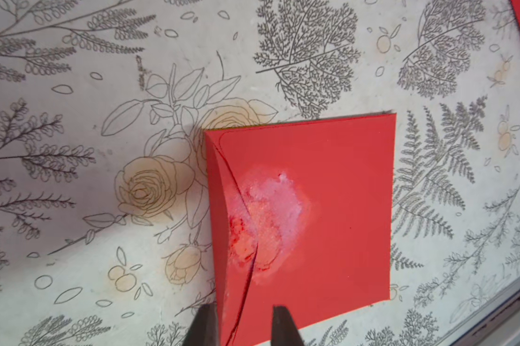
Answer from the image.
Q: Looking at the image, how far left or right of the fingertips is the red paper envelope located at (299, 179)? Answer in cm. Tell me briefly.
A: Around 2.4 cm to the right.
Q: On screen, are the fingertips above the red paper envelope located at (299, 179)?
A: No.
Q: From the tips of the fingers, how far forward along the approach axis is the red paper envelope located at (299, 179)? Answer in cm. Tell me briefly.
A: The red paper envelope located at (299, 179): 7.1 cm.
